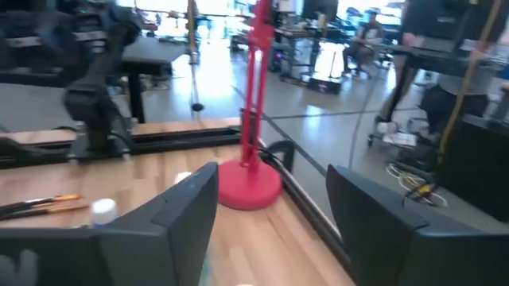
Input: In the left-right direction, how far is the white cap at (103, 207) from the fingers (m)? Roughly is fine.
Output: Left 0.20 metres.
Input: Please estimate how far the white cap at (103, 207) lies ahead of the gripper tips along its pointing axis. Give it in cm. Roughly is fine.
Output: Around 18 centimetres.
